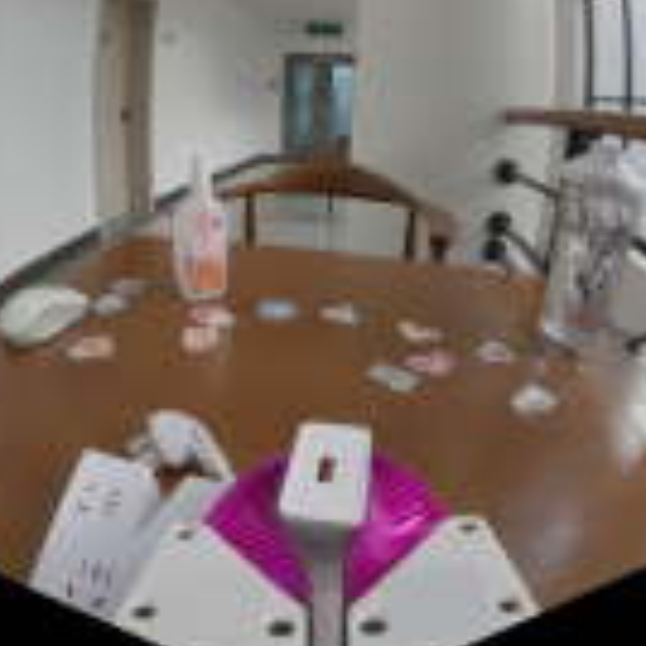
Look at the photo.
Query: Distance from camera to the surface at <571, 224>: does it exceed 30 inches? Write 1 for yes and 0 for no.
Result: 0
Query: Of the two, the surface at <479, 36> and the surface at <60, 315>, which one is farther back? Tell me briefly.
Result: Farther: the surface at <479, 36>
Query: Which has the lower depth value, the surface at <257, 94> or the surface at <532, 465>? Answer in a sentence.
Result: The surface at <532, 465> is the nearer one.
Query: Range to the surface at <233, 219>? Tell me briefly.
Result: Depth: 151.8 inches.
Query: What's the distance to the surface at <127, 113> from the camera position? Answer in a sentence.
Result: It's roughly 127.3 inches from the lens.
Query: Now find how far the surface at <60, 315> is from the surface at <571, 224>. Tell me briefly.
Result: About 19.3 inches.
